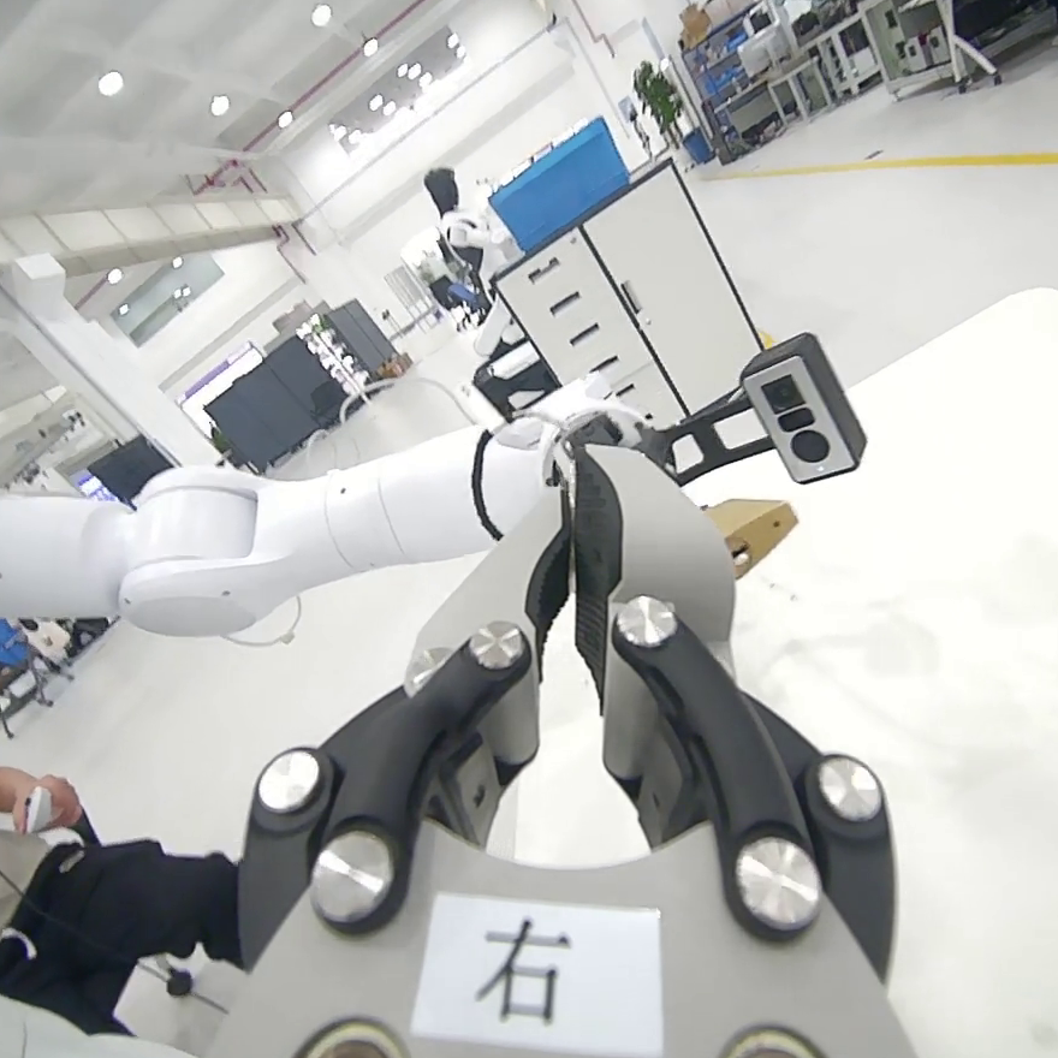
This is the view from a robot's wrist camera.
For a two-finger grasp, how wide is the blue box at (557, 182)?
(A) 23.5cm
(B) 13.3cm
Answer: A
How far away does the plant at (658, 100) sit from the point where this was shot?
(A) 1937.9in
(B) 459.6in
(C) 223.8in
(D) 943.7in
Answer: C
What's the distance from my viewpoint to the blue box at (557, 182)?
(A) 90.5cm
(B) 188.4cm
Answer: B
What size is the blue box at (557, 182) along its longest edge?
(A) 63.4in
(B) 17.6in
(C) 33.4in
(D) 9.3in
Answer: B
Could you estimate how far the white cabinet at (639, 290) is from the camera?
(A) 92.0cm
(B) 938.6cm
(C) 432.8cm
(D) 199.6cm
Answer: D
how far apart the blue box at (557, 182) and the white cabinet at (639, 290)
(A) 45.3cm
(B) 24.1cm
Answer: A
